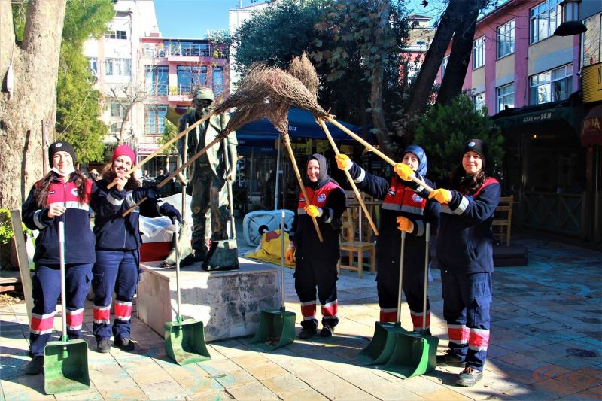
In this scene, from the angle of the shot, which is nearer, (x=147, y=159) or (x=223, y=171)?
(x=147, y=159)

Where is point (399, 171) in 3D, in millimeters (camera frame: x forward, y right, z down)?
(3994, 769, -222)

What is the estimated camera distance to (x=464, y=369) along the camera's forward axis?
157 inches

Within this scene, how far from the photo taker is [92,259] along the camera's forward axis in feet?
14.1

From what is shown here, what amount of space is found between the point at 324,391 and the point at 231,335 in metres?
1.55

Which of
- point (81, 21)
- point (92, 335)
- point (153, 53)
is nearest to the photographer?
point (92, 335)

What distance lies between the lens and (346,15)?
10.7 metres

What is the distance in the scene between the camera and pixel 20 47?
23.5ft

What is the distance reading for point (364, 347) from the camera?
187 inches

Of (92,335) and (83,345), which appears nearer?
(83,345)

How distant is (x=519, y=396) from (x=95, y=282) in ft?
11.7

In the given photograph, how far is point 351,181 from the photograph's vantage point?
14.6ft

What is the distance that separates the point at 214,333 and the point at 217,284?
47 centimetres

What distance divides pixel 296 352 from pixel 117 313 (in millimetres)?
1687

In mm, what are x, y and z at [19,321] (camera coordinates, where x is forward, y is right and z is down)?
(5570, -3055, 1313)

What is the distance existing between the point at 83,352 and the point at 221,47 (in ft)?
67.6

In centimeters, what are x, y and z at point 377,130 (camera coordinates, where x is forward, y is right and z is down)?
(1059, 157, -144)

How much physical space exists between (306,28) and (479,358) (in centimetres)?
1193

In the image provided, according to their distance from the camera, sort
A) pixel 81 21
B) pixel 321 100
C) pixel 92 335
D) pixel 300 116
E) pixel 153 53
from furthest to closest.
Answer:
pixel 153 53, pixel 81 21, pixel 321 100, pixel 300 116, pixel 92 335

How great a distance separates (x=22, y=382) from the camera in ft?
12.8

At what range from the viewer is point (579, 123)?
1023 cm

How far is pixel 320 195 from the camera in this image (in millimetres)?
4910

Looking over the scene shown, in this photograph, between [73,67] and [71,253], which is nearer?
[71,253]
